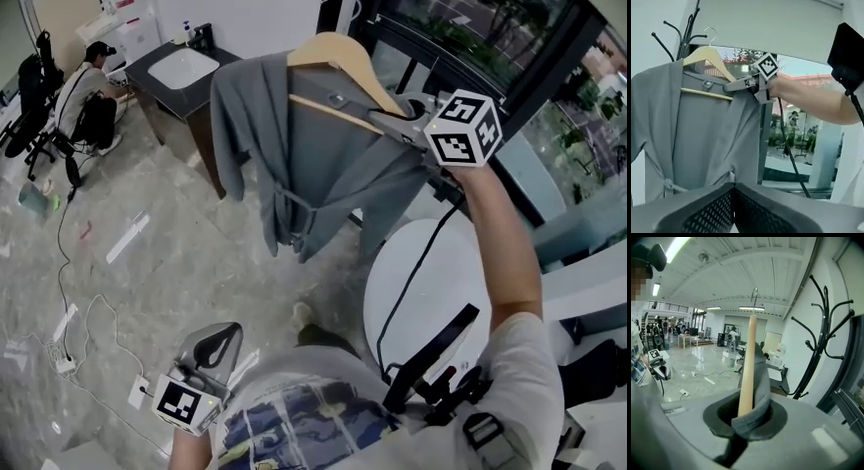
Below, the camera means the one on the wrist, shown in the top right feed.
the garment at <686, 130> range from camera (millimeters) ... 429
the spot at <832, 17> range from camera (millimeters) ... 1216
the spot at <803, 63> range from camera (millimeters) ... 1272
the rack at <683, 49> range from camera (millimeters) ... 693
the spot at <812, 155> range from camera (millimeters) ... 1414
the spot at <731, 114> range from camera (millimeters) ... 471
